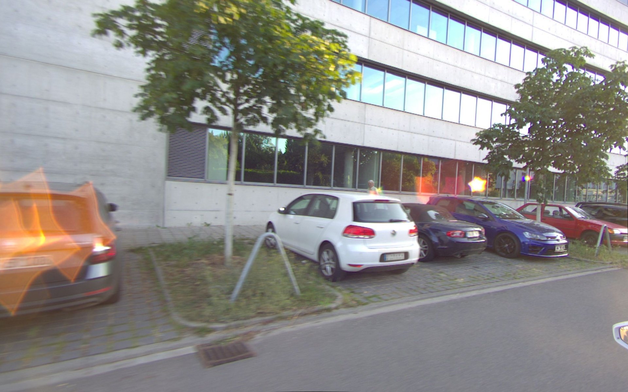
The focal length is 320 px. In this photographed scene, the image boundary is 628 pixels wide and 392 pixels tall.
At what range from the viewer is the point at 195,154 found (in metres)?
10.6

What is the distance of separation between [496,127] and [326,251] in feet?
28.5

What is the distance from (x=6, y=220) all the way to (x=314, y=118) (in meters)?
3.79

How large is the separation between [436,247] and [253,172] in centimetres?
2540

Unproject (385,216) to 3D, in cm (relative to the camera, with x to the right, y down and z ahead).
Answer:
(116, 30, 545)

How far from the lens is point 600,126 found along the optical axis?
9733 mm

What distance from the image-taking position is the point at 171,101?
4.51 metres

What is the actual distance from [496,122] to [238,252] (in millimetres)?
10346

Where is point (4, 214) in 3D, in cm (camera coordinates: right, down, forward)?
(-287, 14, 296)

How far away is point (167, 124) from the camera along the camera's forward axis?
4.25m

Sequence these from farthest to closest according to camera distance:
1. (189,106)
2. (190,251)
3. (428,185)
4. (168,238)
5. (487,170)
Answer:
(428,185)
(487,170)
(168,238)
(190,251)
(189,106)

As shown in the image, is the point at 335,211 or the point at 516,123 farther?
the point at 516,123

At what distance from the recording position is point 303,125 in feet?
15.1

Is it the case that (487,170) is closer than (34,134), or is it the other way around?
(34,134)

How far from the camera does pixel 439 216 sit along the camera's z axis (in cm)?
782

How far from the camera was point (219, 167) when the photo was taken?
29.0 meters

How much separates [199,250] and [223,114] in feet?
9.40

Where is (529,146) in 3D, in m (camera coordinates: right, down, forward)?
(7.14, -1.67, 10.81)

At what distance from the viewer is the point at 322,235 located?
557 centimetres

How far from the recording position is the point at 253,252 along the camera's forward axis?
6.89 metres

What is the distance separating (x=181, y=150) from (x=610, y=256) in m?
13.0

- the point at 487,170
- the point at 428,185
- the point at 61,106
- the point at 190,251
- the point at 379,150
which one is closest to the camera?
the point at 190,251

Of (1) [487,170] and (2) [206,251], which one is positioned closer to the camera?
(2) [206,251]
